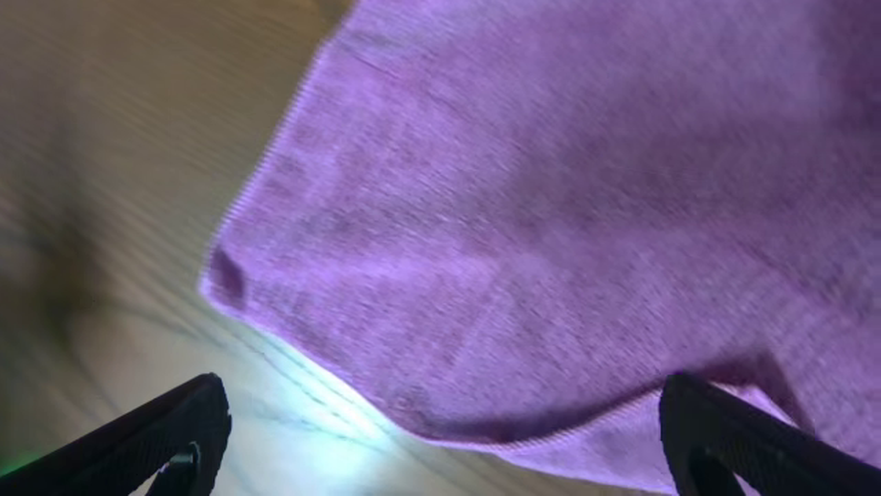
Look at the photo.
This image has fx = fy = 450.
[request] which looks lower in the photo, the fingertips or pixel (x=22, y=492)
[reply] Pixel (x=22, y=492).
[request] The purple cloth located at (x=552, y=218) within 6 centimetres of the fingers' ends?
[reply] No.
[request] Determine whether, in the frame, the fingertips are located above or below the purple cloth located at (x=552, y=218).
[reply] Below.
